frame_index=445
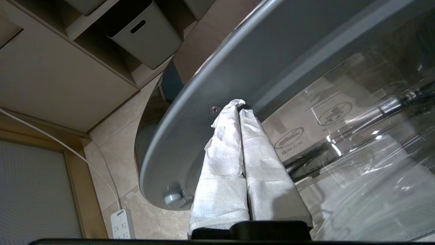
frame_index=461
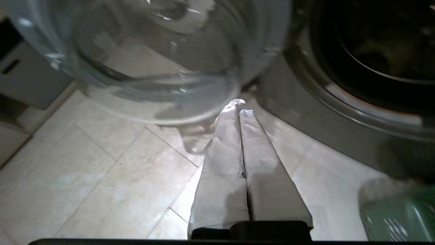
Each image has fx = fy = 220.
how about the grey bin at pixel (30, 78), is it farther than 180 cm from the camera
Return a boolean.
false

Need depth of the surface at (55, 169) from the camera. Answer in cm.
approximately 105.2 cm

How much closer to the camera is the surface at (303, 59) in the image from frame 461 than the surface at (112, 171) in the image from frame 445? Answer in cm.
55.3 cm

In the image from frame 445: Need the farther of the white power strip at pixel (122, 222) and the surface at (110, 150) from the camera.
the surface at (110, 150)

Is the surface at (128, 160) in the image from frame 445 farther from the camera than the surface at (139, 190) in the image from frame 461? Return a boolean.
true

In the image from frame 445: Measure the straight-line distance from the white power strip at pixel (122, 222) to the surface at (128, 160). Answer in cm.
approximately 29.8 cm

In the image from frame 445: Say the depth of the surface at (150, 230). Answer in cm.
approximately 97.8 cm

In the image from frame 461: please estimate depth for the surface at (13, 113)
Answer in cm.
approximately 110.7 cm

